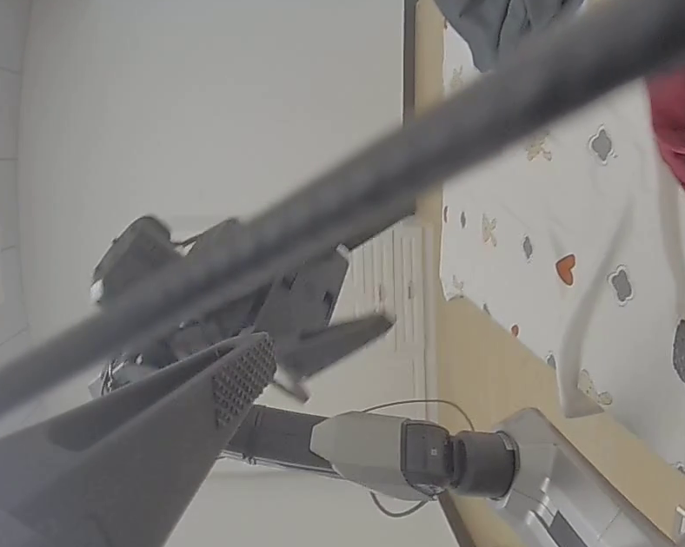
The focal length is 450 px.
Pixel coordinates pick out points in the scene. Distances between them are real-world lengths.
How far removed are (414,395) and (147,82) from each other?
2.71 m

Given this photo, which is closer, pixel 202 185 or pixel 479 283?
pixel 479 283

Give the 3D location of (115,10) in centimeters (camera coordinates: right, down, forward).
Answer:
(-172.9, -168.1, 280.4)

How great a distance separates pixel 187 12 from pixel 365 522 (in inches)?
144.45

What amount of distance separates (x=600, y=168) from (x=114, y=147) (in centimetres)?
318.8

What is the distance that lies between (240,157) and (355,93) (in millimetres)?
898

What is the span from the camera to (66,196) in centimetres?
301.3

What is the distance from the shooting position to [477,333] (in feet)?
7.32

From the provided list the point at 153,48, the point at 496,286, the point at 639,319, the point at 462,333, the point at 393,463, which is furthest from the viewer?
the point at 153,48

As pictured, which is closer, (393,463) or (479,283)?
(393,463)

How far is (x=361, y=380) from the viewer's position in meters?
3.03

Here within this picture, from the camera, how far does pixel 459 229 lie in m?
1.07

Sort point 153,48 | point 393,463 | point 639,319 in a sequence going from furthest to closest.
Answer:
point 153,48, point 393,463, point 639,319

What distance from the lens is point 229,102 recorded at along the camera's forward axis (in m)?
2.94

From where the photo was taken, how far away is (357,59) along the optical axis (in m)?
2.93

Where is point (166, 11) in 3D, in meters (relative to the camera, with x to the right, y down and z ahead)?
(-1.337, -1.694, 2.818)

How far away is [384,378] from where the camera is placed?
9.918ft

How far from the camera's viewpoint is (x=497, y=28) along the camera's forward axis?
516 mm

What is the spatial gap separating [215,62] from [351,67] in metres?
0.95

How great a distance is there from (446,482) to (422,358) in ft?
8.19

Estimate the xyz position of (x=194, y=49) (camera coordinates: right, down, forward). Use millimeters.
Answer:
(-1091, -1441, 2874)

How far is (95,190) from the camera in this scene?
3011 millimetres

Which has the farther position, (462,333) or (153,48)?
(153,48)
